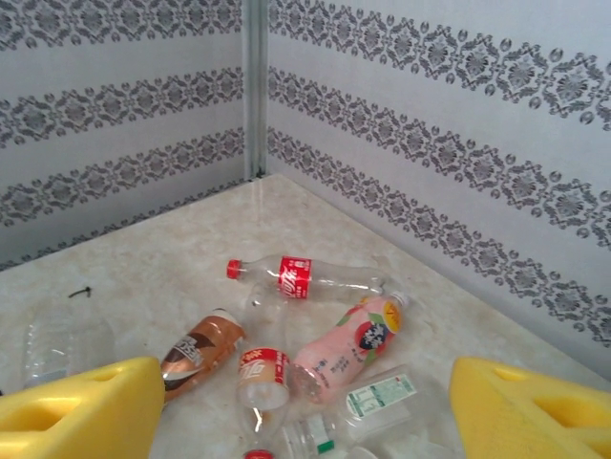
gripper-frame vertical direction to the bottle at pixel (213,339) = down
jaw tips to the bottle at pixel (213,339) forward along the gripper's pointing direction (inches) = 11
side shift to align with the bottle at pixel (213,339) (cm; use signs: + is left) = 11
